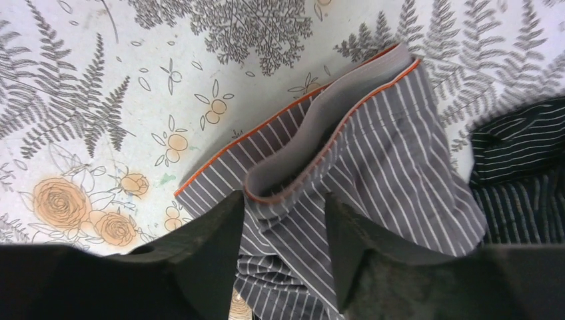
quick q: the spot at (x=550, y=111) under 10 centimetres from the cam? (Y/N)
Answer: N.
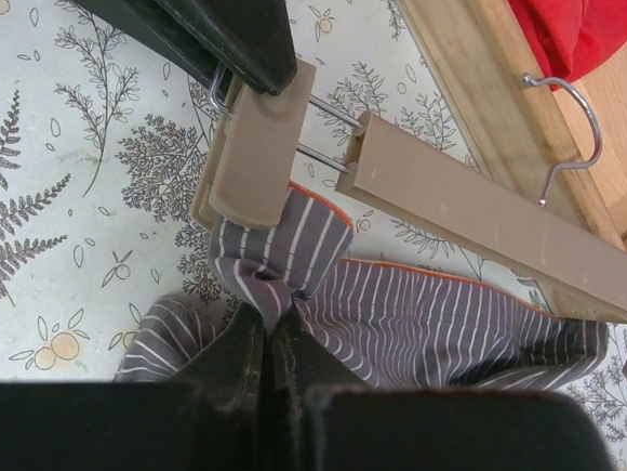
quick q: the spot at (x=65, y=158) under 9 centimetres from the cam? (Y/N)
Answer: N.
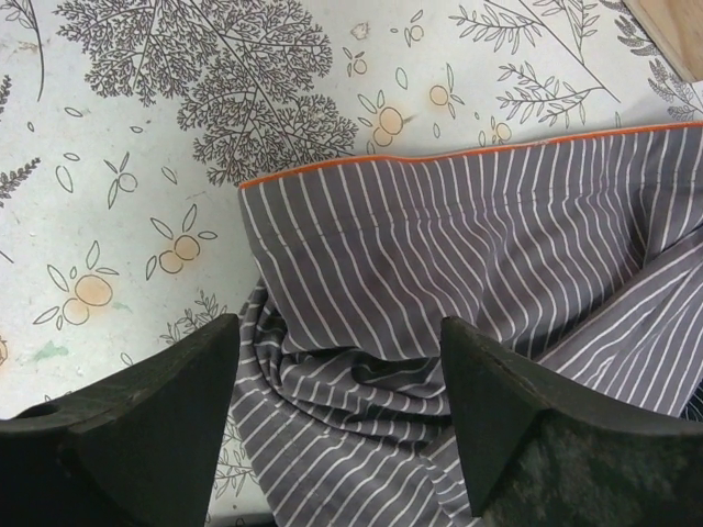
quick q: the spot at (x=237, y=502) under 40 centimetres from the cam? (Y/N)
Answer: Y.
